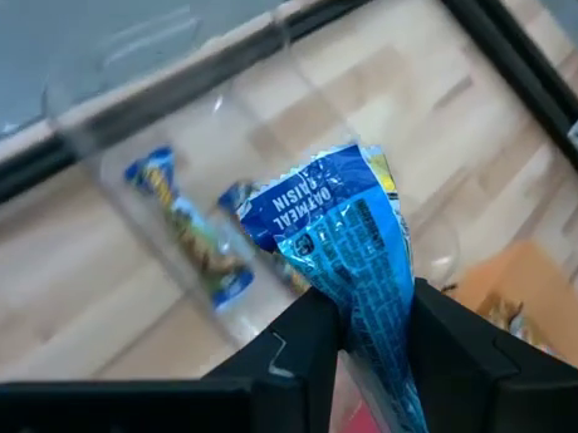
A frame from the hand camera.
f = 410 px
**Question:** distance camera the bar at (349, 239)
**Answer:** ~83 mm

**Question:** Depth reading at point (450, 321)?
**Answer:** ~74 mm

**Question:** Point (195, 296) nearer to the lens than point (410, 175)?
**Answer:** yes

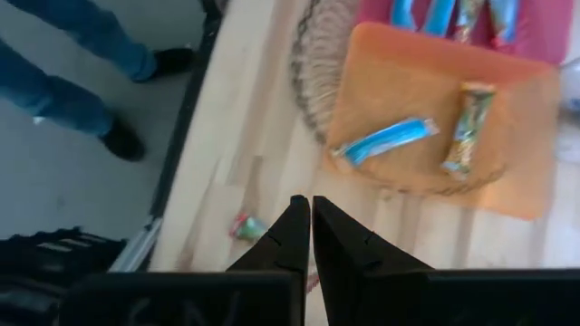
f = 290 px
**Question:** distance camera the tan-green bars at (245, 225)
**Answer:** ~376 mm

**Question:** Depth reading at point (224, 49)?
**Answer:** ~418 mm

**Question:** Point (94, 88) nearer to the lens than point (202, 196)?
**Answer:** no

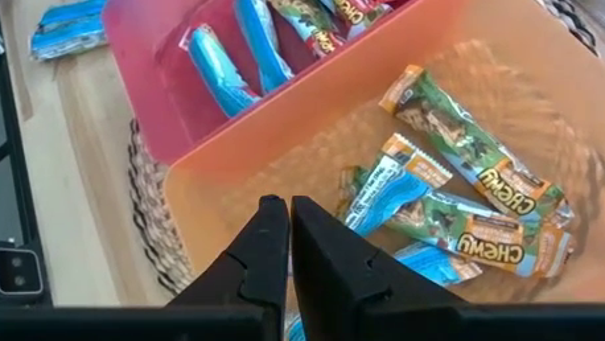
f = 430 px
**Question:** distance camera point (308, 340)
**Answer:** ~91 mm

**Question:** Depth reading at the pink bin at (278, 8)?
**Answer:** ~358 mm

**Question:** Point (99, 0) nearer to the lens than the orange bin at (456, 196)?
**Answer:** no

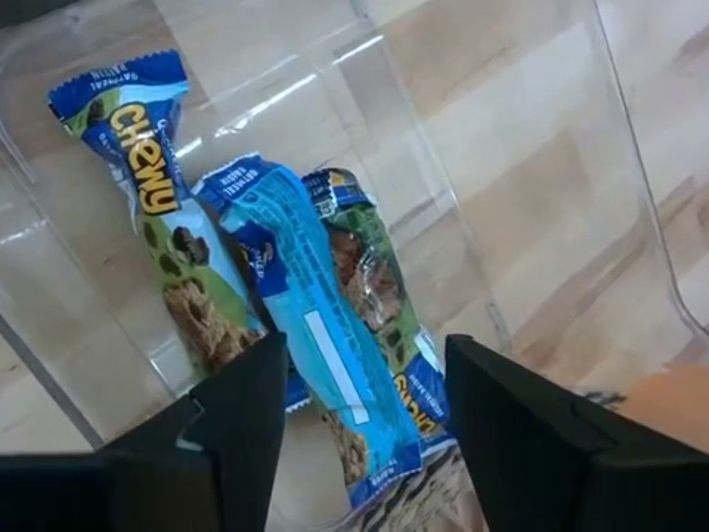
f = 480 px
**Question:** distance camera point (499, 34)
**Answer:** ~231 mm

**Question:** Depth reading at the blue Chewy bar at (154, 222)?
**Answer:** ~141 mm

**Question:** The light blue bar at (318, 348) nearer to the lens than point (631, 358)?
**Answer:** yes

